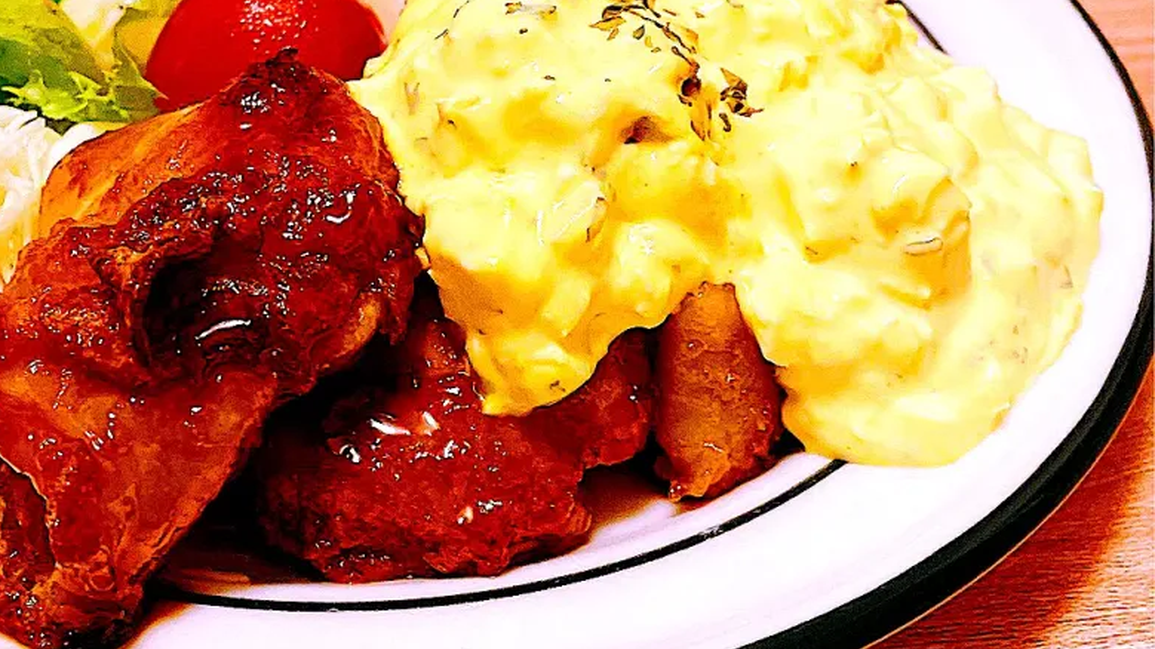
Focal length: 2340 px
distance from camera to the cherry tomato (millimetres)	353
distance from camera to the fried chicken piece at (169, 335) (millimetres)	283
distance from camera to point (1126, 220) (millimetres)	321
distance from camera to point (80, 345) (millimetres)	282
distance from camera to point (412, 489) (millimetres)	293
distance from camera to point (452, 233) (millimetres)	295
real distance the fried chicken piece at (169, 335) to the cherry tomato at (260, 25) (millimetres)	80
